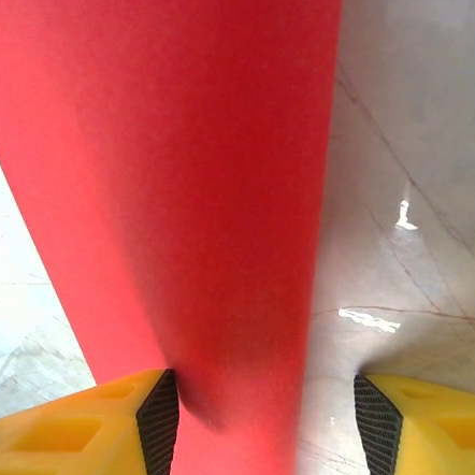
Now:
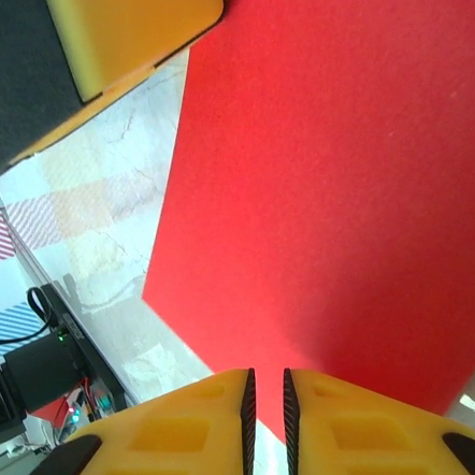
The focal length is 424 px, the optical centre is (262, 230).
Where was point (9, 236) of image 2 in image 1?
out of view
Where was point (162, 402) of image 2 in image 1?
on the gripper
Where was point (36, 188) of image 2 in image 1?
out of view
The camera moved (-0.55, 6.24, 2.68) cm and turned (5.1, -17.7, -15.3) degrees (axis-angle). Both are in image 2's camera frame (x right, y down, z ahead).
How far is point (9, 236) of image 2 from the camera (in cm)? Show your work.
Match in image 1: out of view, so can't triangulate
Depth: about 64.2 cm
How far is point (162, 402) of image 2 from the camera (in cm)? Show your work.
Match in image 1: it moves with the camera, so can't triangulate
Depth: about 7.3 cm
